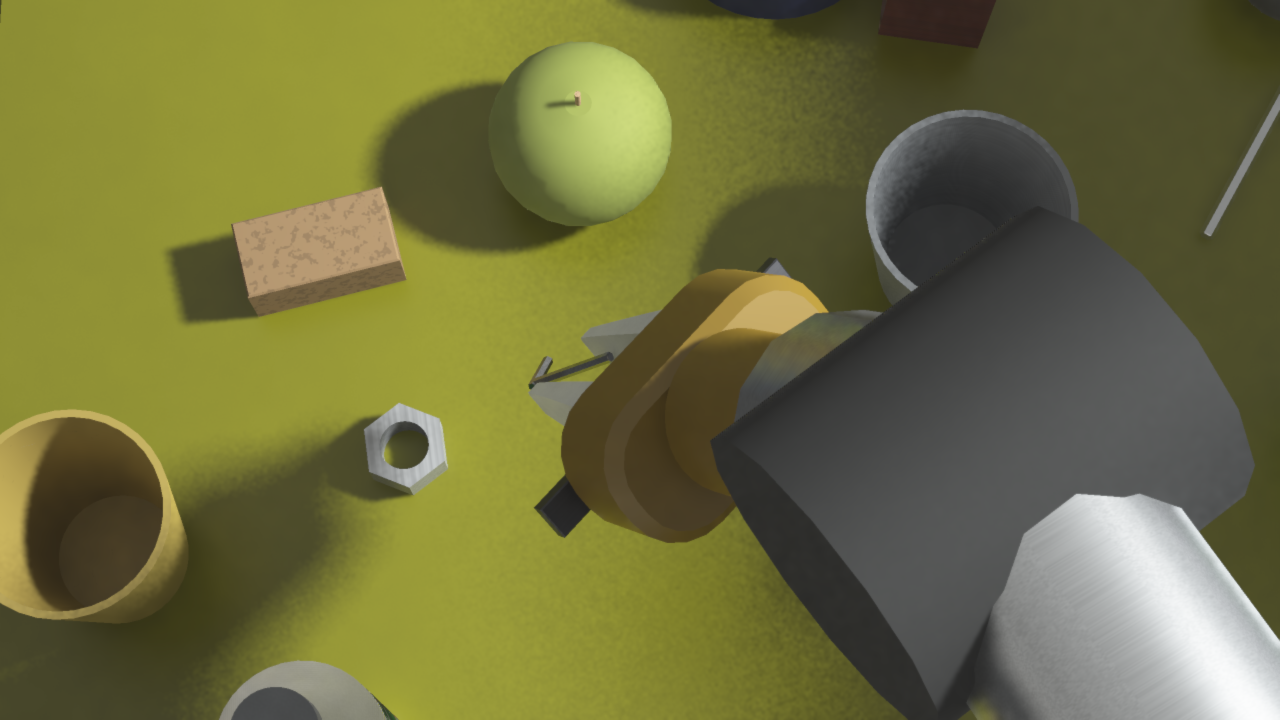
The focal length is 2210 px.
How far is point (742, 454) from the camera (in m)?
0.590
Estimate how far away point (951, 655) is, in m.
0.572
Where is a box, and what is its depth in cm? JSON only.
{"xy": [318, 252], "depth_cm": 94.0}
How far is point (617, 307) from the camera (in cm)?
96.5
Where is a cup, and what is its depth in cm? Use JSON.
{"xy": [86, 521], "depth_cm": 93.6}
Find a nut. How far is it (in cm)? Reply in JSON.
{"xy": [393, 426], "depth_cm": 93.8}
